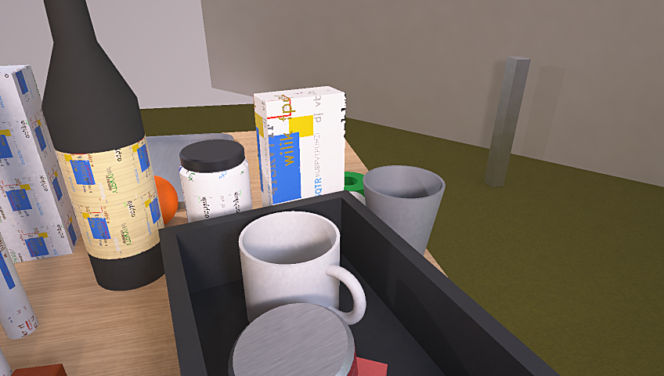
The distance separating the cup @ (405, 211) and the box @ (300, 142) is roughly 12.7 centimetres.
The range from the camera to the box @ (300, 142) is 40.8 centimetres.
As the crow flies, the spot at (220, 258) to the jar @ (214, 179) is 8.3 centimetres.
